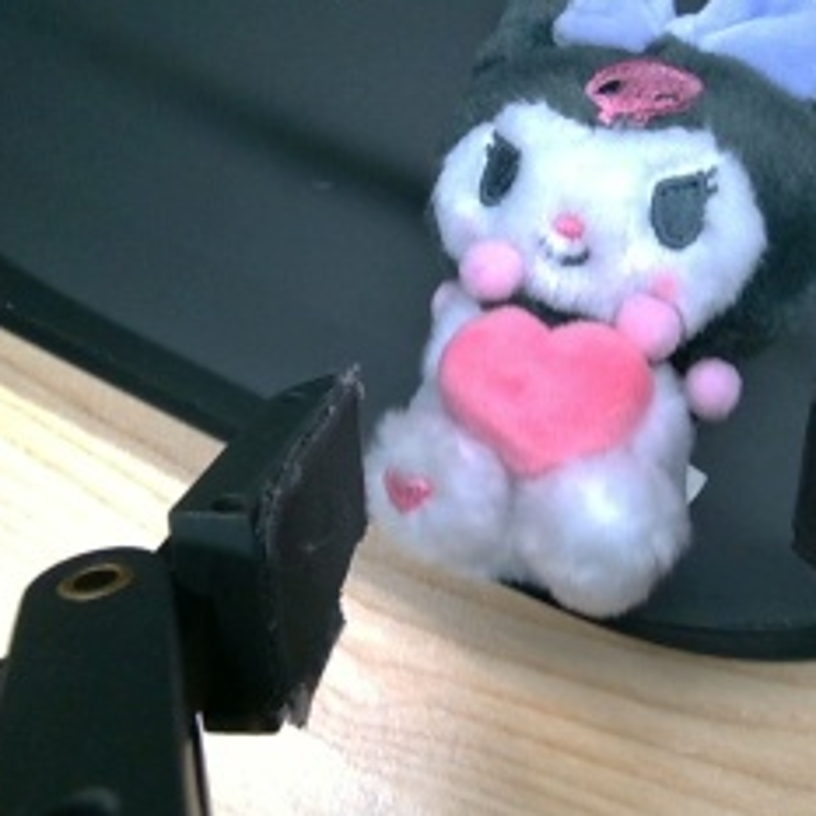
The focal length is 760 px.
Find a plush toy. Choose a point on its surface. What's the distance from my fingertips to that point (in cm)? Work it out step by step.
Where the fingertips would meet: at (580, 446), depth ≈ 11.2 cm
Plush toy: at (674, 145), depth ≈ 11.8 cm
Ahead = object depth - fingertip depth = 11.8 - 11.2 = 0.6 cm
Right of the fingertips ≈ 1.5 cm
Down from the fingertips ≈ -4.6 cm
Distance = sqrt(ahead^2 + right^2 + down^2) = sqrt(0.6^2 + 1.5^2 + (-4.6)^2) = 4.9 cm
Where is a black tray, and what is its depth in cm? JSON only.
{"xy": [131, 159], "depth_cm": 17.5}
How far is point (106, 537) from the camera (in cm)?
16.1
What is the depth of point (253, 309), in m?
0.17
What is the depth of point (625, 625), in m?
0.14
